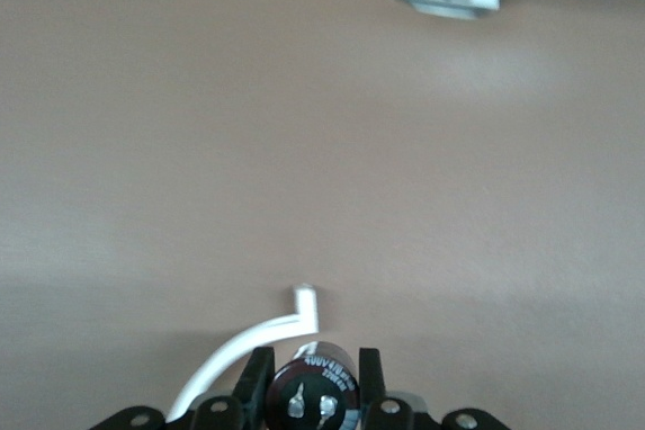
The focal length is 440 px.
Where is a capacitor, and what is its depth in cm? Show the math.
Location: (314, 402)
Edge pixels: (266, 399), (359, 399)
Apparent span = 359 - 266 = 93 px
Real span ~ 2.8 cm
Distance from the camera = focal length * real span / apparent span = 440 * 2.8 / 93 = 13.2 cm
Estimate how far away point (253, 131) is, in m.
0.285
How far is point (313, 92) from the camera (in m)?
0.294
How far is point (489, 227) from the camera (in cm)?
29.5
